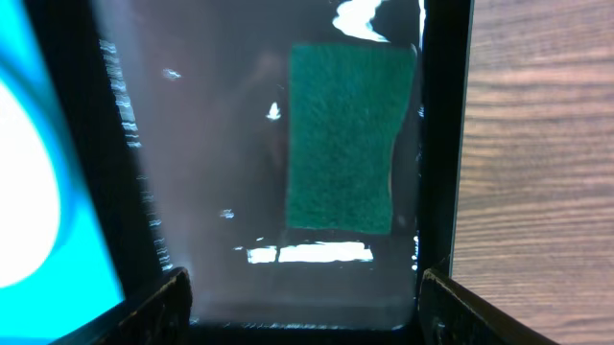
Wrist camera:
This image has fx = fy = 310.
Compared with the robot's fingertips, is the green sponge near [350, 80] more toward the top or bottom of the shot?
The green sponge near [350, 80] is closer to the top edge than the robot's fingertips.
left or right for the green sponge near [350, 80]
Confirmed: right.
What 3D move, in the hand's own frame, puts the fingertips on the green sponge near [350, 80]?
Move 0.024 metres right, 0.046 metres up and 0.098 metres forward.
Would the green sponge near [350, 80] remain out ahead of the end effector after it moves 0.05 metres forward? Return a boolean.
True
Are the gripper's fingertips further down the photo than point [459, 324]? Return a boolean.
False.
